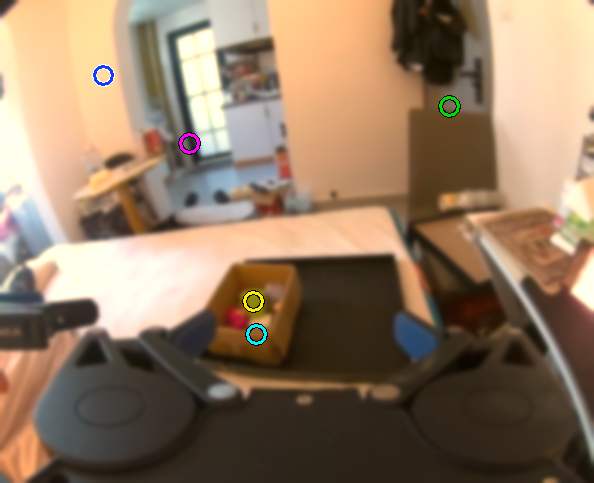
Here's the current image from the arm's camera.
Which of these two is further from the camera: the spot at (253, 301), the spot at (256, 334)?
The spot at (253, 301).
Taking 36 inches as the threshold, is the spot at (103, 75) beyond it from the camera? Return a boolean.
True
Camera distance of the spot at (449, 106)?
44.0 inches.
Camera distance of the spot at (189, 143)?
118.2 inches.
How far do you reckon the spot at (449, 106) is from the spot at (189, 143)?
113.5 inches.
